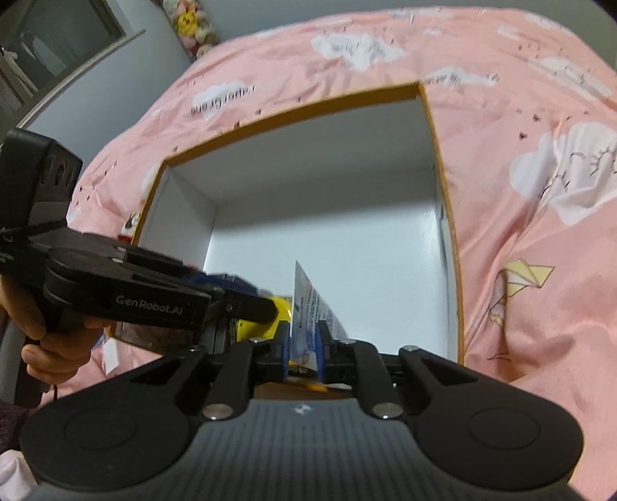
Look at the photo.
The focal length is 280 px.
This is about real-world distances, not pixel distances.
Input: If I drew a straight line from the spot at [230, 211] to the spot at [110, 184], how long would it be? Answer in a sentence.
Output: My estimate is 269 mm.
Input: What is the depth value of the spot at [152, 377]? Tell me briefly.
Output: 67 mm, roughly.
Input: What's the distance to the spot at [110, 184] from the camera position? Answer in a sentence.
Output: The spot at [110, 184] sits about 432 mm away.
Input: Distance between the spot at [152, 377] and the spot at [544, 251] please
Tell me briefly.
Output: Approximately 246 mm.
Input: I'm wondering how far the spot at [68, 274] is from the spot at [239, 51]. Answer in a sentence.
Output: They're about 1050 mm apart.
